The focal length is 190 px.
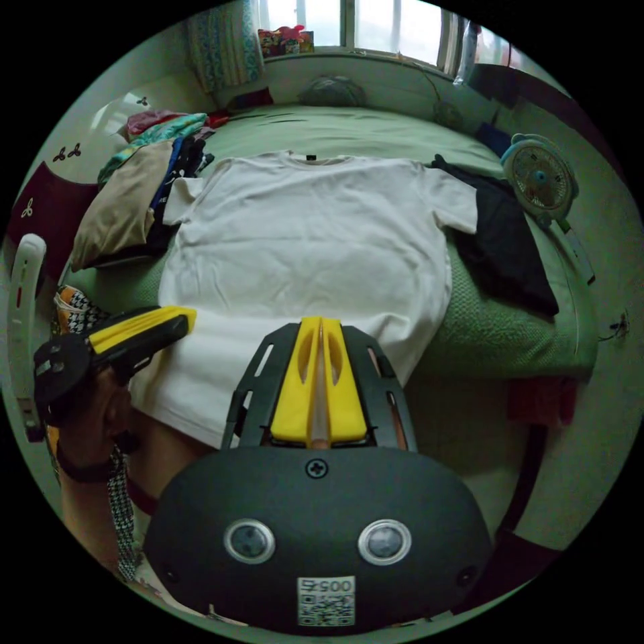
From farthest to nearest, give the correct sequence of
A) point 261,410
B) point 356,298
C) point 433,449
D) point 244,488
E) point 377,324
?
1. point 433,449
2. point 356,298
3. point 377,324
4. point 261,410
5. point 244,488

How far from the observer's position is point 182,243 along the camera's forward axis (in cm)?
30.3

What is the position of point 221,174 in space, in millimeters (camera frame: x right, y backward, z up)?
(-275, -360, 408)

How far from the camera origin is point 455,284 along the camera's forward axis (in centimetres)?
24.4

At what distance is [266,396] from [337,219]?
0.301 meters

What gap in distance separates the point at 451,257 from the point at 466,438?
2.825ft

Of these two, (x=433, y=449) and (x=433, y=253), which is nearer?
(x=433, y=253)

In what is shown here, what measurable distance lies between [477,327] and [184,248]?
0.548 metres

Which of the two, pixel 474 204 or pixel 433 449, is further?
pixel 433 449

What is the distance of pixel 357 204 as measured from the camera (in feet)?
0.968

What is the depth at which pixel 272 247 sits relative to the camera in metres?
0.272

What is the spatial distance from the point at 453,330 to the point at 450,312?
28 mm

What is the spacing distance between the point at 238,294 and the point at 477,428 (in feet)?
3.534

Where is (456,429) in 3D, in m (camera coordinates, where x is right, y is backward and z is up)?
(0.601, -0.649, -0.463)

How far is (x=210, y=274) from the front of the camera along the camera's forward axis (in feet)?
0.901

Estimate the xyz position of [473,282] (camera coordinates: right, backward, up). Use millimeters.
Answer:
(244, -243, 73)

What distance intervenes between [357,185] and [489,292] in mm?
313

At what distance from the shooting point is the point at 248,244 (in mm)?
279

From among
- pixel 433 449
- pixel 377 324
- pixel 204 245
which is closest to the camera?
pixel 377 324

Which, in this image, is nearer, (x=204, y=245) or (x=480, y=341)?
(x=480, y=341)

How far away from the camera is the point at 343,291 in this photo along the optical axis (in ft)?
0.810

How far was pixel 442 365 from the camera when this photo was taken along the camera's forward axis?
269mm

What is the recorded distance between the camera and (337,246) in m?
0.265
